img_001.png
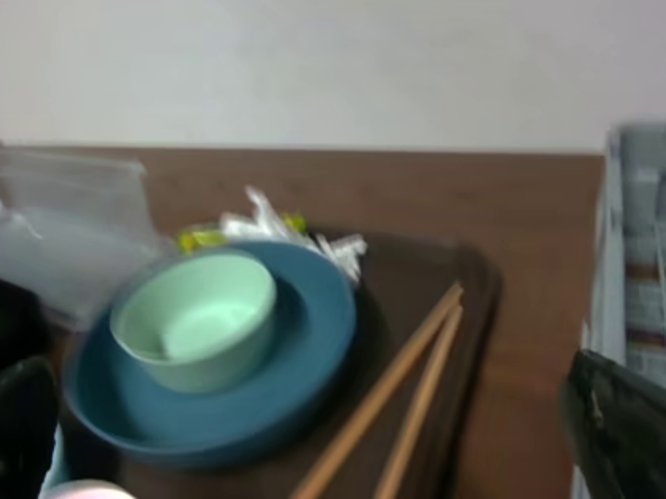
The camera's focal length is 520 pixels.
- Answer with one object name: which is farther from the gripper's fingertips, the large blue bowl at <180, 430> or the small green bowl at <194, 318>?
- the small green bowl
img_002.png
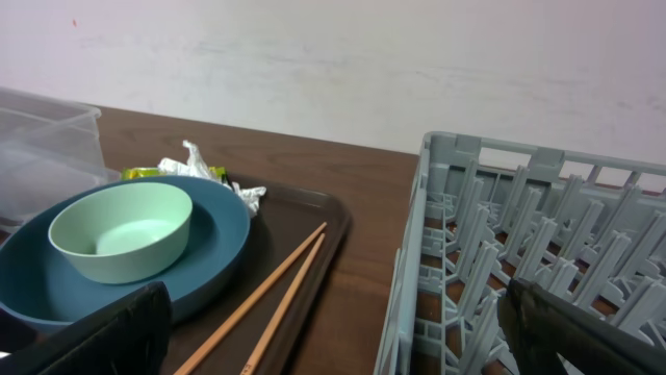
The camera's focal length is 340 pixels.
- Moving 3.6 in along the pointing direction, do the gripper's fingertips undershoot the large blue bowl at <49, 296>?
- yes
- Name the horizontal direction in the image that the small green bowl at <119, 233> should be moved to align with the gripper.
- right
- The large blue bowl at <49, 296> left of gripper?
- yes
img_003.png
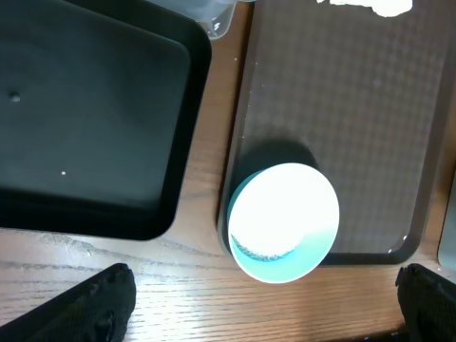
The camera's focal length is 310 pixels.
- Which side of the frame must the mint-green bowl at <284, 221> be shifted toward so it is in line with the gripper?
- left
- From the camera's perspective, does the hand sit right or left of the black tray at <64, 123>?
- right
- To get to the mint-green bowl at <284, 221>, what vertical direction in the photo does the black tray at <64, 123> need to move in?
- down
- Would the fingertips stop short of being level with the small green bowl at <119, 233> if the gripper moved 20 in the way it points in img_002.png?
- no
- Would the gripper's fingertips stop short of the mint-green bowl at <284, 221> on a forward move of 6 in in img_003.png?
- yes
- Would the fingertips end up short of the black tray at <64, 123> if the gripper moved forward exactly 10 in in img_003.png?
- no
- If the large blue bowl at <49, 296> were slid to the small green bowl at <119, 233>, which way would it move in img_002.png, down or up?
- up
